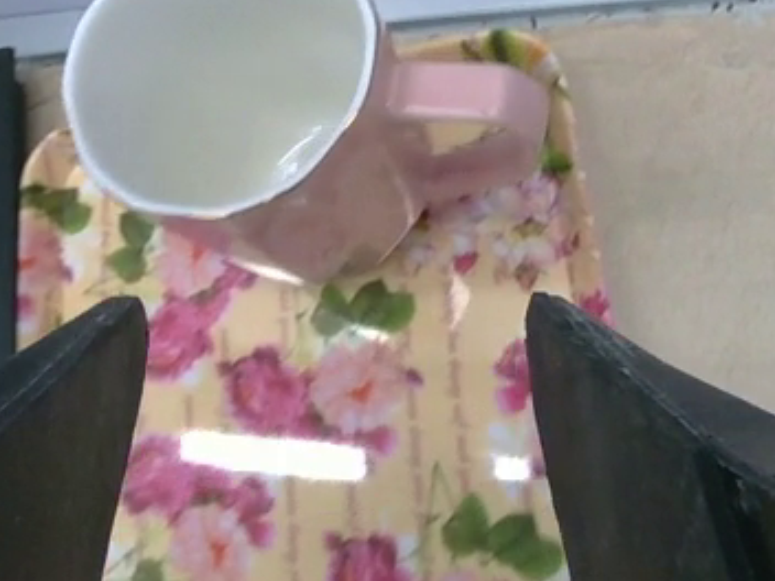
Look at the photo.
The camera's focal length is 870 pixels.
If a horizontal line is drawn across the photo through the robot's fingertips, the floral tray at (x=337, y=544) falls below it.
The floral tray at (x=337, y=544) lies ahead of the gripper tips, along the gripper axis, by 15 millimetres.
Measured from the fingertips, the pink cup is 141 millimetres away.
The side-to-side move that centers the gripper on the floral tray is 1 millimetre to the right.
